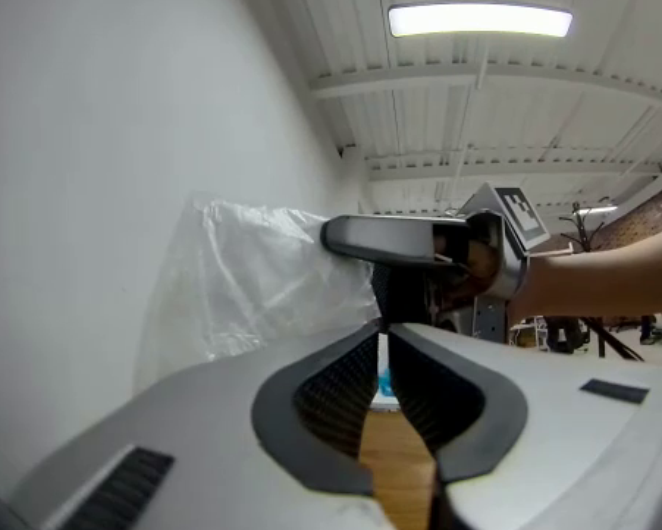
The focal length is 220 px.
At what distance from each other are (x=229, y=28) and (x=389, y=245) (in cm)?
129.7

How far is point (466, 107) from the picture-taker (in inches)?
58.31

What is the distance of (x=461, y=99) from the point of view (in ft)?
4.60

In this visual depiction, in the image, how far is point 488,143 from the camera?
6.070 ft

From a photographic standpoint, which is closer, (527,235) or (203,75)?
(527,235)

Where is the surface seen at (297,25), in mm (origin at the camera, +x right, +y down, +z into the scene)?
(-345, -1646, 1028)

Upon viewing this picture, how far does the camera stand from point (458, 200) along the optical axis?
10.490ft

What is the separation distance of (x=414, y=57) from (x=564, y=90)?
1.52 meters

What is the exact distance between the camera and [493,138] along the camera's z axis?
176.3 centimetres

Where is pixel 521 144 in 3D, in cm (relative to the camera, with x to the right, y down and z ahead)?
(220.9, -133.3, 172.2)

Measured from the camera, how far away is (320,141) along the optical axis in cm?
176.5

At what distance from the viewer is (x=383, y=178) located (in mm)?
2649

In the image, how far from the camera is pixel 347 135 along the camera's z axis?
213.4 cm

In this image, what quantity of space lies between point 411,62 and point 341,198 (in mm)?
1421

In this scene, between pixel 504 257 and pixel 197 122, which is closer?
pixel 504 257

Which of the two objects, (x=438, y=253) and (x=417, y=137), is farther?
(x=417, y=137)

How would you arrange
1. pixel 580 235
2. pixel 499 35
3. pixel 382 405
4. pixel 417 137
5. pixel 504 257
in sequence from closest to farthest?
pixel 504 257
pixel 382 405
pixel 499 35
pixel 580 235
pixel 417 137

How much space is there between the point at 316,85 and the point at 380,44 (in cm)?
61.6

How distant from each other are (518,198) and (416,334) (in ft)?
0.51

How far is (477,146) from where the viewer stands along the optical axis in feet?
6.37

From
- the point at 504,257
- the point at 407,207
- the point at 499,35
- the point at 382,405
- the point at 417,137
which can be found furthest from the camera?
the point at 407,207

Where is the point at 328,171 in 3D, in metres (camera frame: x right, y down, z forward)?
(-0.048, -0.872, 1.956)

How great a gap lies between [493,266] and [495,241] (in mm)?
18
